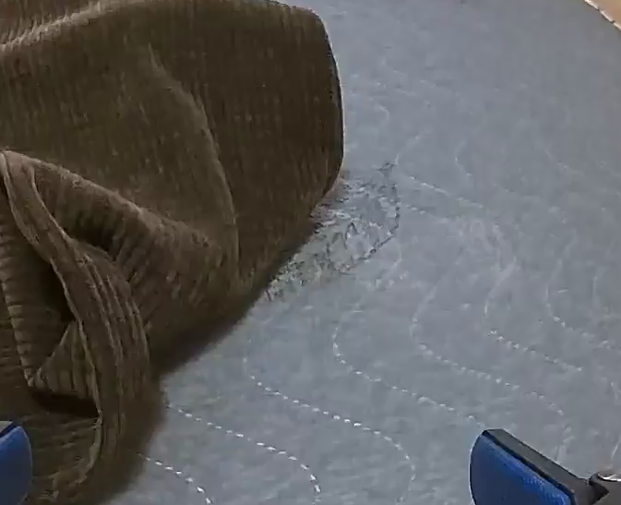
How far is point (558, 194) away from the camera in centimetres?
55.7

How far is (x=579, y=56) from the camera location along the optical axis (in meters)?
0.78

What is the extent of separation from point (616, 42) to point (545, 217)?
0.47 metres

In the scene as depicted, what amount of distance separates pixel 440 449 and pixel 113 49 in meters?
0.33

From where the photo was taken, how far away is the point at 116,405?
317mm

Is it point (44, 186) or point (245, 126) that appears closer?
point (44, 186)

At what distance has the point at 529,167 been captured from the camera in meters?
0.58

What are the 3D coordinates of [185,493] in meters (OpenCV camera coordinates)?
(-0.061, 0.119, 0.321)

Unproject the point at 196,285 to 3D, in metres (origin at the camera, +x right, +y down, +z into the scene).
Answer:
(-0.063, 0.018, 0.376)

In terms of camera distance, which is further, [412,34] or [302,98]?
[412,34]

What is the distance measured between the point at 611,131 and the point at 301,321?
0.44 meters

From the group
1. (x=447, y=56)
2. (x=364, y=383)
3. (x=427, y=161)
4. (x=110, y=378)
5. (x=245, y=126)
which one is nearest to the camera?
(x=110, y=378)

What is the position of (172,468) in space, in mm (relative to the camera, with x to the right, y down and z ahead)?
(-69, 109, 330)

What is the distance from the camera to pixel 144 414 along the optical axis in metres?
0.35

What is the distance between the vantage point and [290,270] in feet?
1.44

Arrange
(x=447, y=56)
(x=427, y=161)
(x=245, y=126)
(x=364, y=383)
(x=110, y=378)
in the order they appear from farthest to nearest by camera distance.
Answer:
(x=447, y=56) → (x=427, y=161) → (x=245, y=126) → (x=364, y=383) → (x=110, y=378)

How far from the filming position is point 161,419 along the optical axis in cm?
35.1

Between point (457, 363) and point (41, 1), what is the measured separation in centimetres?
41.0

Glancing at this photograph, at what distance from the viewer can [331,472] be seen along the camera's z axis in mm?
343

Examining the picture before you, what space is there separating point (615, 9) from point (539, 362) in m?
0.69

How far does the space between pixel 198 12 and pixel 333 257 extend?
19.5cm

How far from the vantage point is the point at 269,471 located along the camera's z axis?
338mm

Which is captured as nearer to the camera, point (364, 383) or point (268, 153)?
point (364, 383)
